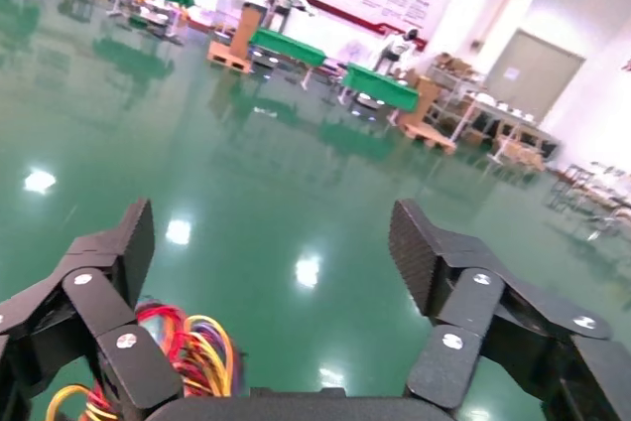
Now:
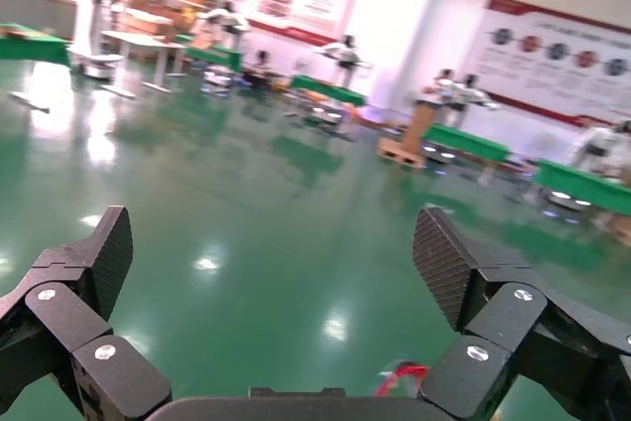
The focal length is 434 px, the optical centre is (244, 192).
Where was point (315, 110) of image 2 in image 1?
[141, 10]
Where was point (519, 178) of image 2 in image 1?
[333, 81]
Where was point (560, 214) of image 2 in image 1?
[362, 113]
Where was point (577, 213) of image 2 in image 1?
[375, 112]
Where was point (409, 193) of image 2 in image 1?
[238, 98]
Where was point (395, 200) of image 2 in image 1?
[225, 105]
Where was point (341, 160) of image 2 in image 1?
[172, 65]
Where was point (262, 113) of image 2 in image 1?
[81, 11]
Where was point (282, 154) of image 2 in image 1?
[107, 59]
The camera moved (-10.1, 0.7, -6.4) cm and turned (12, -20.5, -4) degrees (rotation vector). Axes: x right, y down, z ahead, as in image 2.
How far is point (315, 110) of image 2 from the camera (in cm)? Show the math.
Match in image 1: (141, 10)
Lens distortion: small
Corrected for the turn = (141, 10) rotated by (-12, 20.5, 4) degrees = (309, 111)
Shift in x = 309 - 315 = -6 px, too small to triangulate
Depth: about 683.6 cm
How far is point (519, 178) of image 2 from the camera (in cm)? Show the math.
Match in image 1: (333, 81)
Lens distortion: small
Corrected for the turn = (333, 81) rotated by (-12, 20.5, 4) degrees = (516, 179)
Shift in x = 516 - 519 = -3 px, too small to triangulate
Depth: about 592.4 cm
